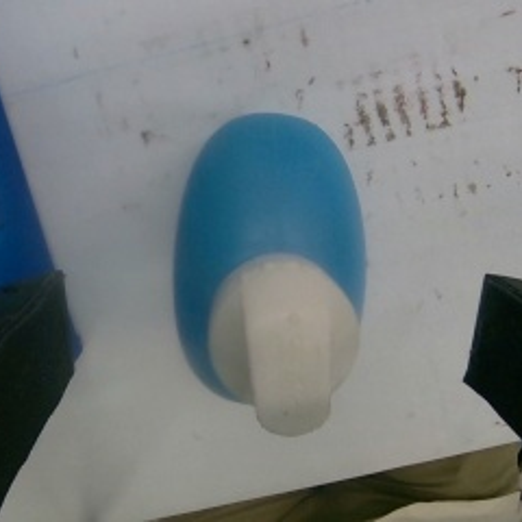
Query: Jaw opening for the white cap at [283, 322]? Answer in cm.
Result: It's about 3.2 cm across.
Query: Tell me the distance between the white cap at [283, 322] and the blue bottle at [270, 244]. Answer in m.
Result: It comes to 0.026 m.
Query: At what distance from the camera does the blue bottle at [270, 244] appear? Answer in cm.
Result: Maybe 11.4 cm.
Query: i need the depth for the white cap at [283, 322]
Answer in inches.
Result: About 3.7 in.
